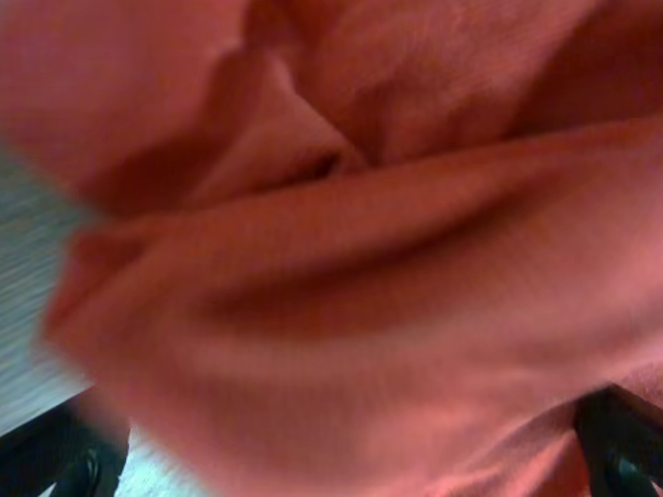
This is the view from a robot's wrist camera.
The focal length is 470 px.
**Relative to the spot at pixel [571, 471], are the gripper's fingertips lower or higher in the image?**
The gripper's fingertips are higher in the image.

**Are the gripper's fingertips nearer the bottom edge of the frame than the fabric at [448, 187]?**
Yes.

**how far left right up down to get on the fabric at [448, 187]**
Move the gripper 0.6 inches right and 1.8 inches up.

